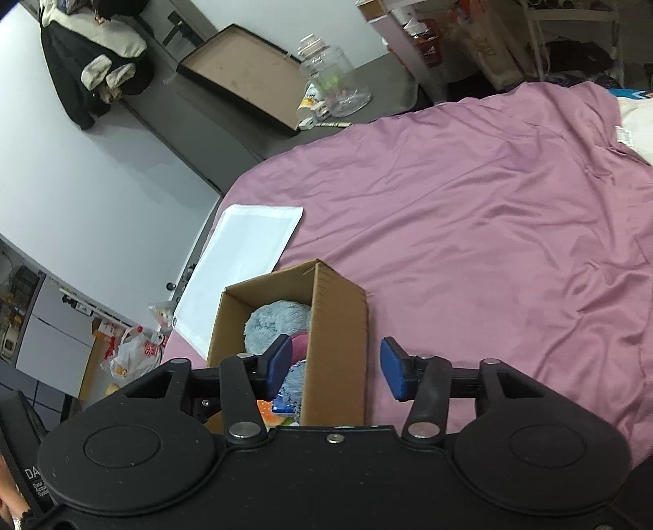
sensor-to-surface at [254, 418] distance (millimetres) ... 60
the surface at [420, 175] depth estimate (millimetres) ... 408
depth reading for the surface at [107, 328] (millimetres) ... 1475
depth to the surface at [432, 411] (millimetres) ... 63
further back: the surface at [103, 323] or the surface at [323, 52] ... surface at [103, 323]
